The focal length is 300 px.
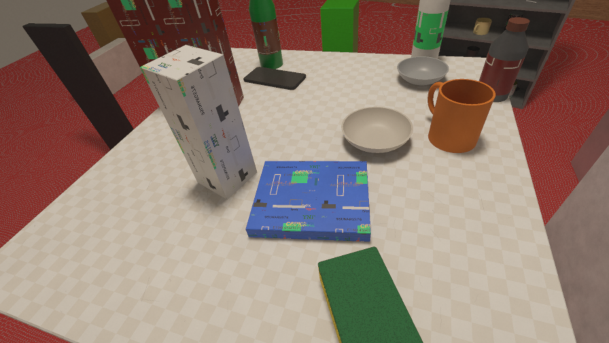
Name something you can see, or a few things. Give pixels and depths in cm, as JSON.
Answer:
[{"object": "box", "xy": [312, 201], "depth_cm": 42.2}, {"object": "phone", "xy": [275, 78], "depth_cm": 71.5}, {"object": "bowl", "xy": [422, 70], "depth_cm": 68.1}, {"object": "mug", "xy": [457, 118], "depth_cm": 44.9}]

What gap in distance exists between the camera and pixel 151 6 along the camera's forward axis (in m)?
0.519

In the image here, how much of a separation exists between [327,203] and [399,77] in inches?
16.19

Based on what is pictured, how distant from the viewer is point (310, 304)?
342 millimetres

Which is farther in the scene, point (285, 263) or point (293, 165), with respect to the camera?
point (293, 165)

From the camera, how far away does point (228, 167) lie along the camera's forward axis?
441 millimetres

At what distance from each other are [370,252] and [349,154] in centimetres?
21.0

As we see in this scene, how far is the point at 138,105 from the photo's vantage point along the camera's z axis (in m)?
2.579

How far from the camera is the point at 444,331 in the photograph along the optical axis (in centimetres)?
31.0

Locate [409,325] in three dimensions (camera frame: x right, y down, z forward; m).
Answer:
(0.098, 0.144, 0.283)

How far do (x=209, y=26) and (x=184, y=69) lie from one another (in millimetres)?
230

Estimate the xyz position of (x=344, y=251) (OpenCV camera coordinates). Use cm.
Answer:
(5.2, 10.2, 38.5)

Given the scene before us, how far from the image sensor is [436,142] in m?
0.500

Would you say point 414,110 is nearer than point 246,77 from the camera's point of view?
Yes

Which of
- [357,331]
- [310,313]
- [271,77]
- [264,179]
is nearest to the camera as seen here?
[357,331]

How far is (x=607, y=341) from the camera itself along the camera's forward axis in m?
0.676

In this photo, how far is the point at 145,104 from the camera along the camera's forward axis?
8.451 ft

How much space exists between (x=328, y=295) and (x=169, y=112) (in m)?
0.296
